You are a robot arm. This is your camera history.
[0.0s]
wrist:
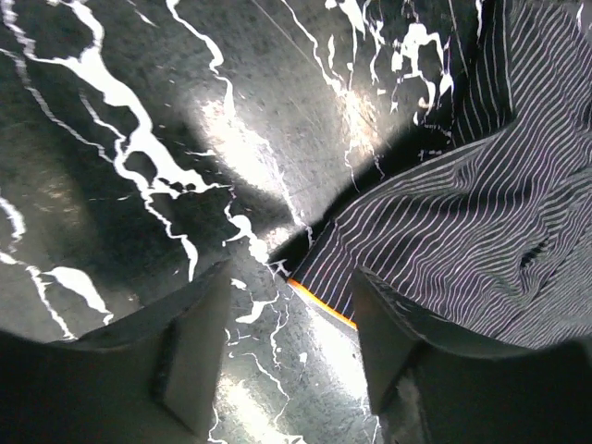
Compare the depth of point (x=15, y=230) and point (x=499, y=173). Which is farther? Point (x=499, y=173)
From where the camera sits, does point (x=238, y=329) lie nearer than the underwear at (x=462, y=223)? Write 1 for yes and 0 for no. 1
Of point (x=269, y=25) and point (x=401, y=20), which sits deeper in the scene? Point (x=401, y=20)
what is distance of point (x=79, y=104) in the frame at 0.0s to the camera 12.2cm
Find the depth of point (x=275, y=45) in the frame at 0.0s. 14.3cm
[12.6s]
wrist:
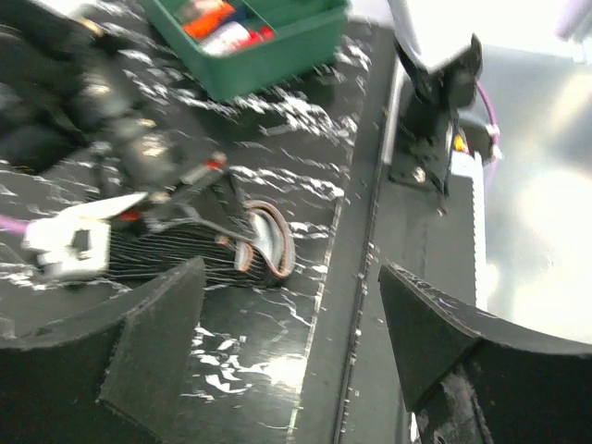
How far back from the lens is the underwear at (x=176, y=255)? 38.5cm
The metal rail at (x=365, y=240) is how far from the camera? 41.2cm
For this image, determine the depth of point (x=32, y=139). 27.5cm
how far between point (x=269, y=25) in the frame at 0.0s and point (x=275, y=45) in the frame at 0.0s 0.7cm
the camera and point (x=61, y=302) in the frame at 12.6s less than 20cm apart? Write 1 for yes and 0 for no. 0
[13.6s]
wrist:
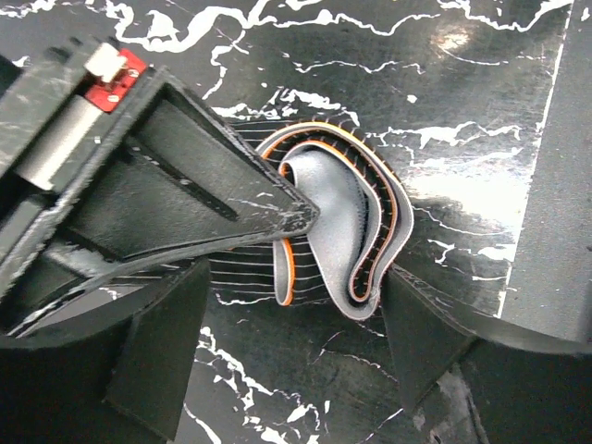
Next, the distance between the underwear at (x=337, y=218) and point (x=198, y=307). 6.6cm
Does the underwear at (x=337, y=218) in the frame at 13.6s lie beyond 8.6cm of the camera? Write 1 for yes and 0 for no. 1
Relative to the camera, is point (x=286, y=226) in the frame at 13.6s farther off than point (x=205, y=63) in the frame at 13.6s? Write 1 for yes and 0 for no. 0
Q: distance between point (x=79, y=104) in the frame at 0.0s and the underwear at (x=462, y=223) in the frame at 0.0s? 20.2cm
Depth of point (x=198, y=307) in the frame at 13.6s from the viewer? 13.7cm
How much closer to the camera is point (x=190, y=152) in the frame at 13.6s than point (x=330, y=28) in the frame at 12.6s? 38.0cm
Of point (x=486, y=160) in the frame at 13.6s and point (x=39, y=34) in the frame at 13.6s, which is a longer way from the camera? Point (x=39, y=34) in the frame at 13.6s
